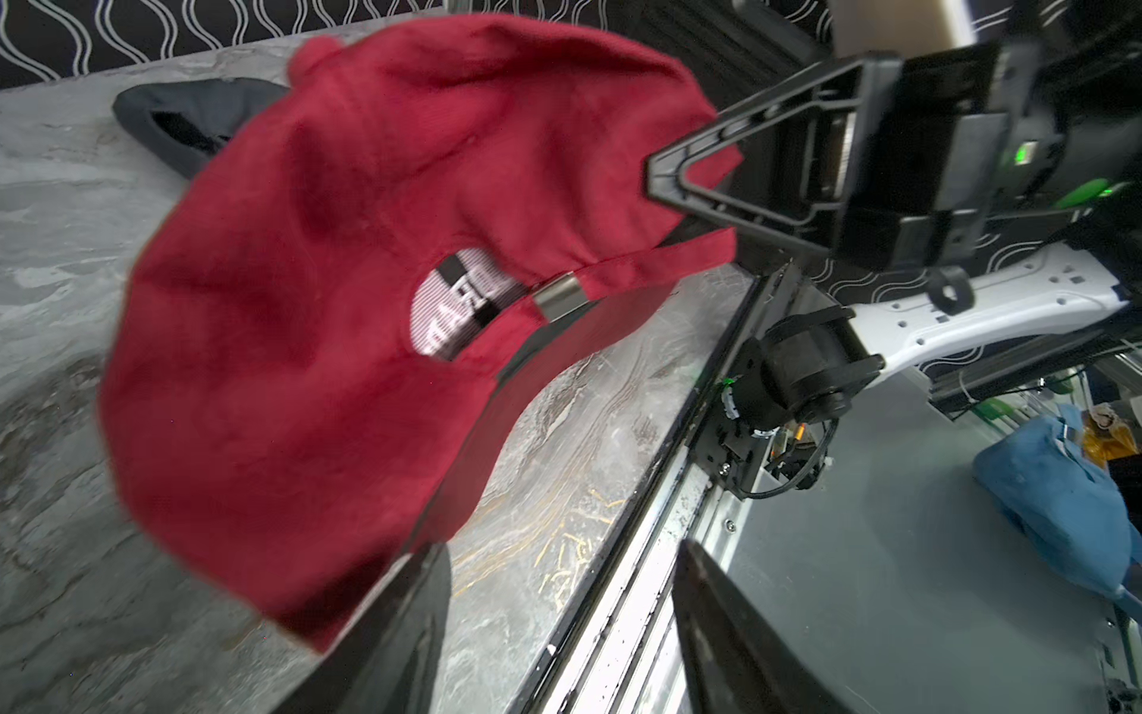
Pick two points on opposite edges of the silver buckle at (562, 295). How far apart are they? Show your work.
True size ≈ 1.9 cm
Opposite edges: (539, 308), (580, 285)
Size in pixels = √((580 - 539)² + (308 - 285)²) = 47 px
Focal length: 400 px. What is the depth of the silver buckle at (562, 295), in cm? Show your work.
Distance = focal length · true size / size in pixels = 400 · 1.9 / 47 = 16.2 cm
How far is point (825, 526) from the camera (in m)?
0.421
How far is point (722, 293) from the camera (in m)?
0.563
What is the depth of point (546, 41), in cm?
12.2
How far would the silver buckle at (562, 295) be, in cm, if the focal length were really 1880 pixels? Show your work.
Distance = focal length · true size / size in pixels = 1880 · 1.9 / 47 = 76.0 cm
